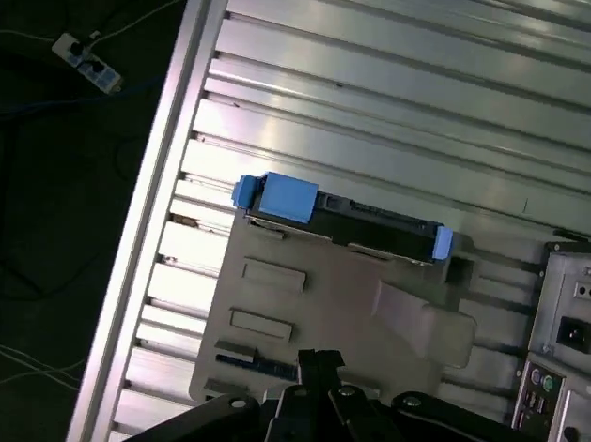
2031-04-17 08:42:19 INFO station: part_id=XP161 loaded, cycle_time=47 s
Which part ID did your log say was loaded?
XP161
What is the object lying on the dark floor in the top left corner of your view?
A power strip
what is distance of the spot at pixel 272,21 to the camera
35.6 cm
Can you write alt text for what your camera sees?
A black part with blue ends rests on a grey holder on a slotted metal table, with the gripper at the bottom.
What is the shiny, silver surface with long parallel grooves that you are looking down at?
A slotted metal table
